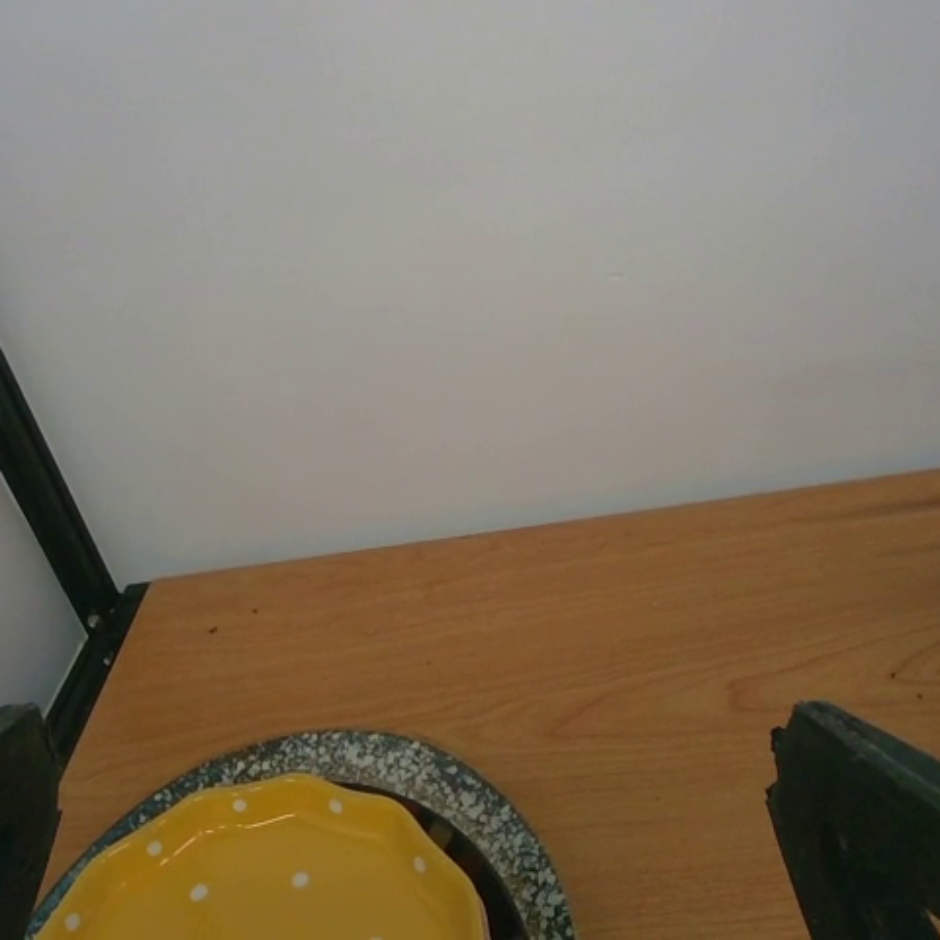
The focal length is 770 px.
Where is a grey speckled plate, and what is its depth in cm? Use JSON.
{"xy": [412, 768], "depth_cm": 42.5}
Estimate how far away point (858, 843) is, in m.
0.077
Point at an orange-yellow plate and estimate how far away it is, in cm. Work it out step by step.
Pixel: (298, 856)
Endpoints: (94, 857), (447, 857)
Apparent size = 447 - 94 = 353 px
Real size ≈ 16.0 cm
Distance from the camera = focal length · real size / apparent size = 770 · 16.0 / 353 = 34.9 cm
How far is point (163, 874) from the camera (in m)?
0.348
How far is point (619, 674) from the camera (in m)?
0.477
